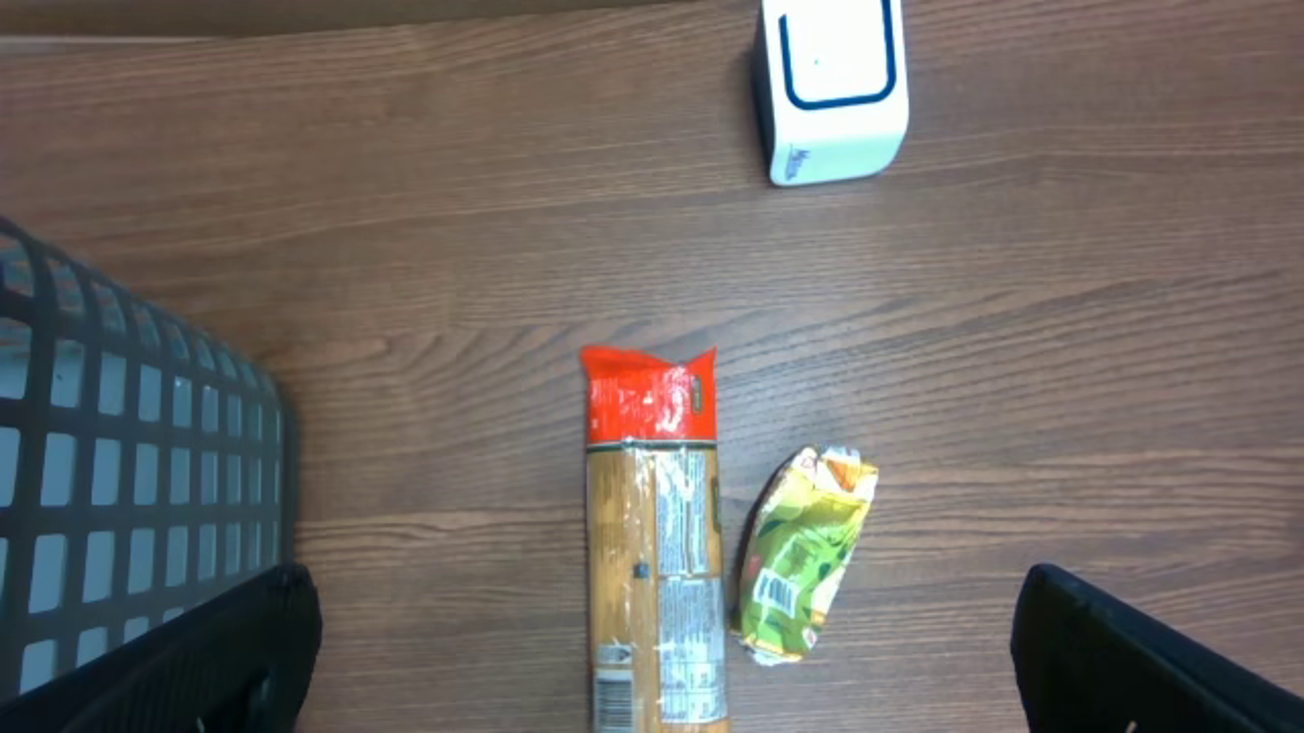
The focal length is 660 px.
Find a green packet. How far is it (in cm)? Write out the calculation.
Pixel: (818, 497)
Endpoints: (756, 660), (837, 446)
Span in the image = √((837 - 756)² + (660 - 446)²) = 229 px
True span ≈ 13.5 cm
Depth = focal length × true span / span in the image = 660 × 13.5 / 229 = 38.9 cm
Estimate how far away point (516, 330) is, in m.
0.468
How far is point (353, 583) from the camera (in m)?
0.436
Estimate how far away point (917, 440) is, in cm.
44.9
